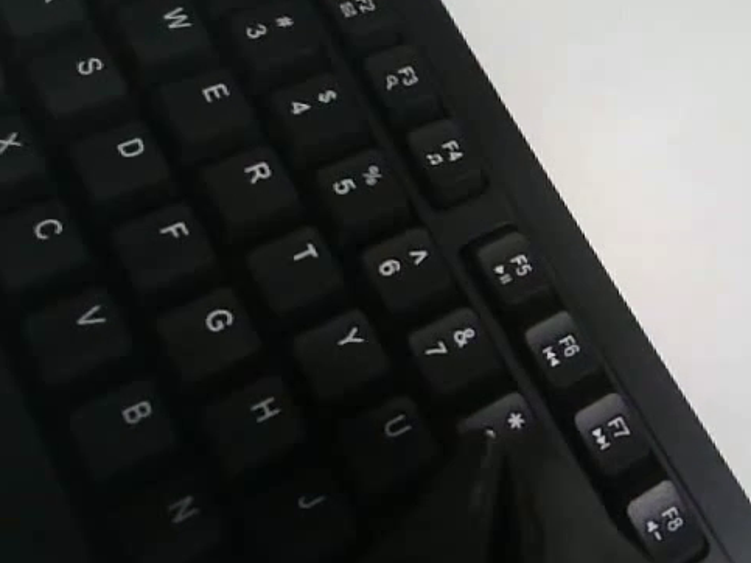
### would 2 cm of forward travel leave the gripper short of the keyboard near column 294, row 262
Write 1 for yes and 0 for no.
1

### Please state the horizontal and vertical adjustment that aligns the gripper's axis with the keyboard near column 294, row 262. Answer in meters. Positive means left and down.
0.039, -0.032

